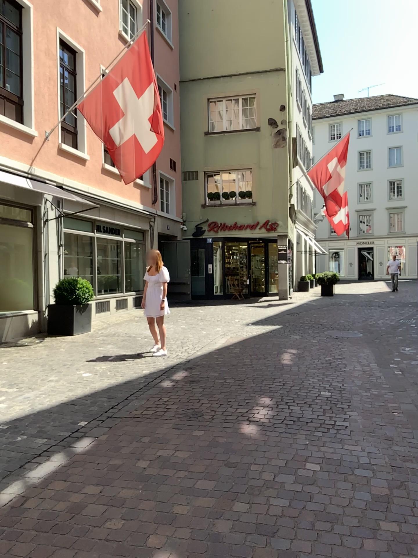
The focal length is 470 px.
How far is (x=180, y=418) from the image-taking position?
4.18 meters

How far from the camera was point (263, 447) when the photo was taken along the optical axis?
11.5 feet

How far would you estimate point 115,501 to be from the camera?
276cm

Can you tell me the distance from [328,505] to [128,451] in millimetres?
1544

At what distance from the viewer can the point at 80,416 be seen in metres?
4.41

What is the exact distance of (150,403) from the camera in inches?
184

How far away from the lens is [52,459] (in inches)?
134

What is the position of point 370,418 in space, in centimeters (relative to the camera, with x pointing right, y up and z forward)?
(143, -125, 415)

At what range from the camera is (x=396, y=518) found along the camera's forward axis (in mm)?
2557

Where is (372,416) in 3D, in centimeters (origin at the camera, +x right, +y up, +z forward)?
(146, -125, 421)

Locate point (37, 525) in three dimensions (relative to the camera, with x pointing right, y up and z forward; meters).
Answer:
(-0.93, -1.33, 2.51)

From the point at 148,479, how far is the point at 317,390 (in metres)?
2.43

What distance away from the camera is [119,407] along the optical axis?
462 cm

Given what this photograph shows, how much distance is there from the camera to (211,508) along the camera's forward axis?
2.66m
